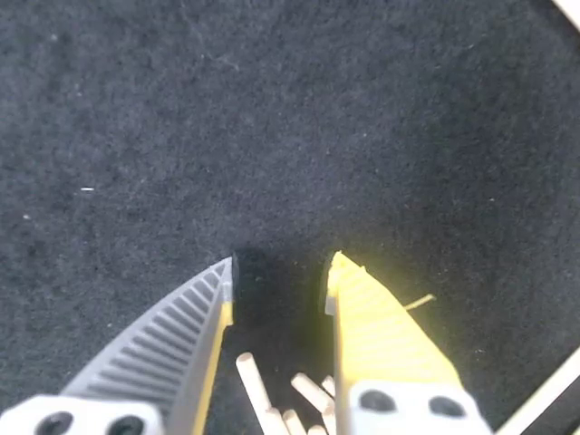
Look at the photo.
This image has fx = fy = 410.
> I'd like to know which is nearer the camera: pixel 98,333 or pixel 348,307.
Pixel 348,307
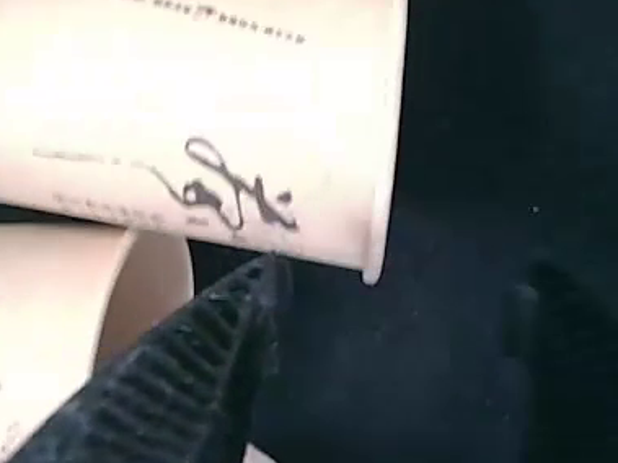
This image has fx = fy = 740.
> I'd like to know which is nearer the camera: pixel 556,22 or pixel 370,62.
Pixel 370,62
